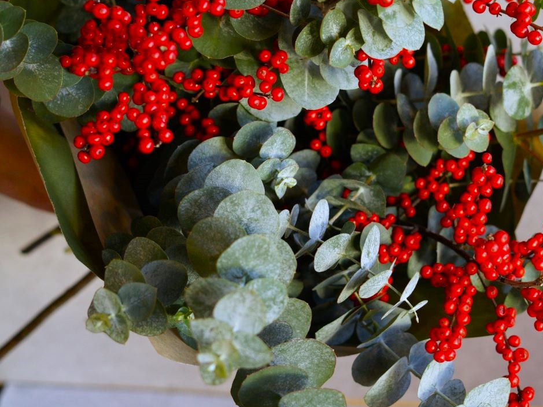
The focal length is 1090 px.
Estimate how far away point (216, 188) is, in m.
0.639
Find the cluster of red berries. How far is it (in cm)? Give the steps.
Pixel: (499, 269)
Edge pixels: (450, 161), (532, 395)
Apparent size = √((532 - 450)² + (395 - 161)²) = 248 px
Physical size ≈ 15.7 cm
Distance from the camera = focal length × physical size / apparent size = 1090 × 15.7 / 248 = 69.0 cm
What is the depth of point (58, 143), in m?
0.709
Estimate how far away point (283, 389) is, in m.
0.611
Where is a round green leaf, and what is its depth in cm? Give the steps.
Pixel: (257, 259)
Edge pixels: (218, 260), (295, 259)
Apparent size = √((295 - 218)² + (260 - 259)²) = 77 px
Physical size ≈ 4.1 cm
Distance from the camera = focal length × physical size / apparent size = 1090 × 4.1 / 77 = 58.0 cm
